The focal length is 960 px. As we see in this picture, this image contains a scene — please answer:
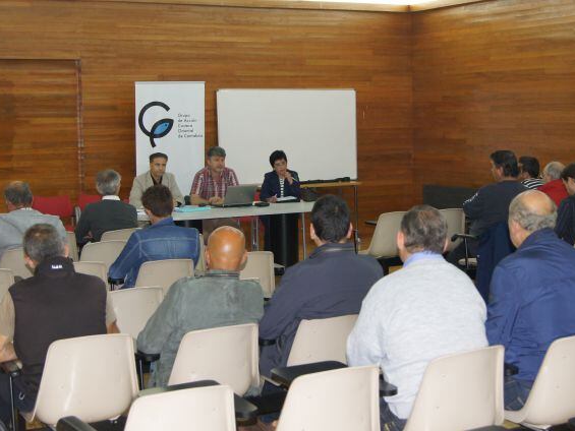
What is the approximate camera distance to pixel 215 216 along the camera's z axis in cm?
867

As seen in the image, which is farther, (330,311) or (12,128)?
(12,128)

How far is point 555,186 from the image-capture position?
8.32 meters

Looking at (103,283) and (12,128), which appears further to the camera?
(12,128)

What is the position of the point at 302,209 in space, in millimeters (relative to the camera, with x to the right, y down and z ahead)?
(146, -53, 9134)

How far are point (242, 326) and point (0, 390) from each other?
1192mm

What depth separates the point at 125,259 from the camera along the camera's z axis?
6169mm

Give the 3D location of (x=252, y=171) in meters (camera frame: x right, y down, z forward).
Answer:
(-0.45, -0.57, 12.44)

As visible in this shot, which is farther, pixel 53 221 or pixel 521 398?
pixel 53 221

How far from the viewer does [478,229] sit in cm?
745

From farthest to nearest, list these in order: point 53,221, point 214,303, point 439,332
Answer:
point 53,221 > point 214,303 > point 439,332

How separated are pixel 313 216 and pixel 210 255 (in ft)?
2.15

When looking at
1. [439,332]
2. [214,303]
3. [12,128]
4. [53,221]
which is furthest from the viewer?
[12,128]

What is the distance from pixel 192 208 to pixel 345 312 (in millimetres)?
4876

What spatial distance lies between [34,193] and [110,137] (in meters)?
1.14

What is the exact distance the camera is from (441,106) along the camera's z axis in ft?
43.7

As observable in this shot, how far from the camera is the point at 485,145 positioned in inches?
492

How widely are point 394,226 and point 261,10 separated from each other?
203 inches

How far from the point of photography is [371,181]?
44.9ft

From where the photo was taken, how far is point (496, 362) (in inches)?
136

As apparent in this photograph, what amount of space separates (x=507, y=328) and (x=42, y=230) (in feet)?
6.67

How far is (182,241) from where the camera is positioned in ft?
20.7

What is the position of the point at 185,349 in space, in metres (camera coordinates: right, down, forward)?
(-0.41, 0.54, 3.85)
